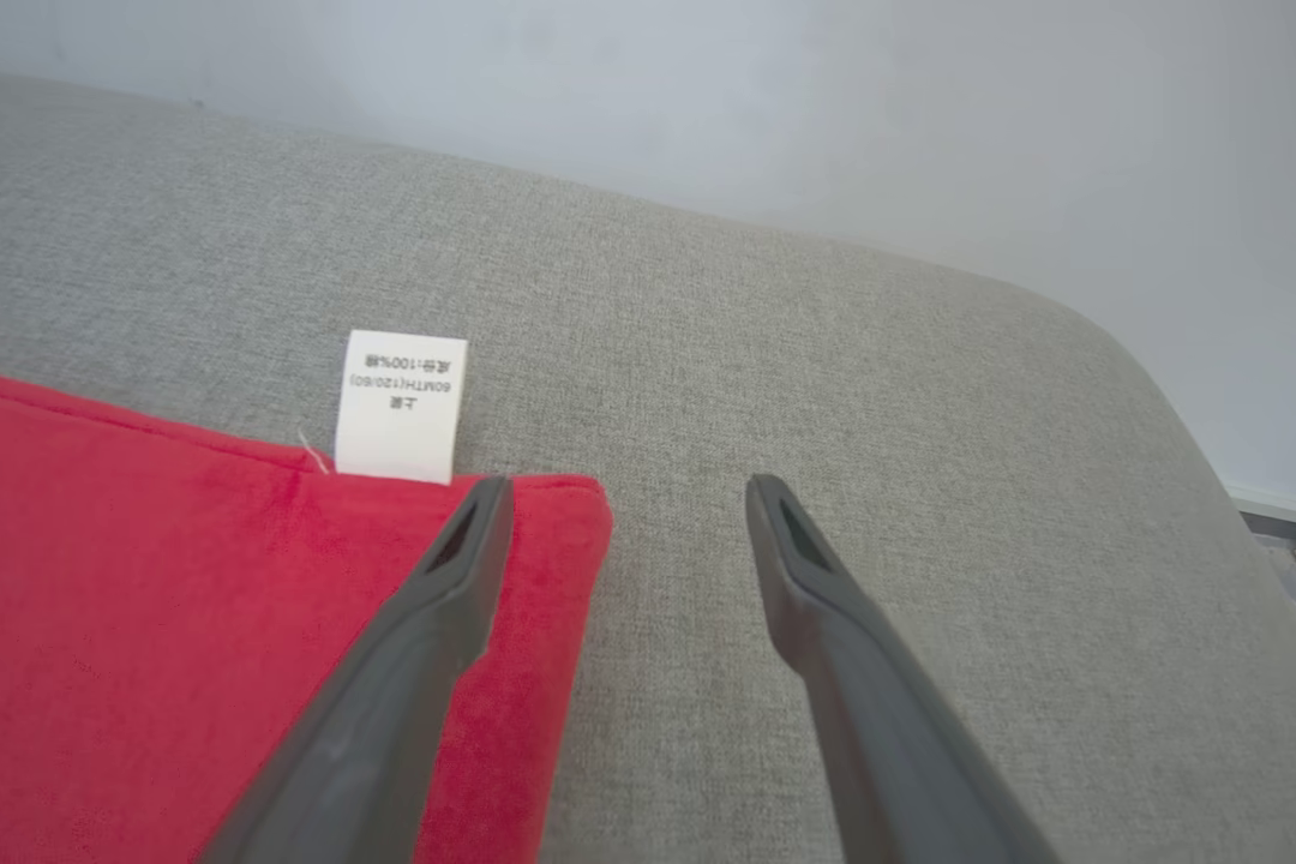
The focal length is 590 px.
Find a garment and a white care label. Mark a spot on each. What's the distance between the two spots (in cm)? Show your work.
Garment: pixel (138, 571), depth ≈ 11.6 cm
White care label: pixel (400, 397), depth ≈ 12.8 cm
Offset in the image plane ≈ 6.0 cm
Depth offset = 12.8 - 11.6 = 1.2 cm
Total distance = √(offset in the image plane² + depth offset²) = √(6.0² + 1.2²) = 6.1 cm
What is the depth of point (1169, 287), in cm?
47.6
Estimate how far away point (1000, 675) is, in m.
0.15
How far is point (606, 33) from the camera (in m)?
0.35
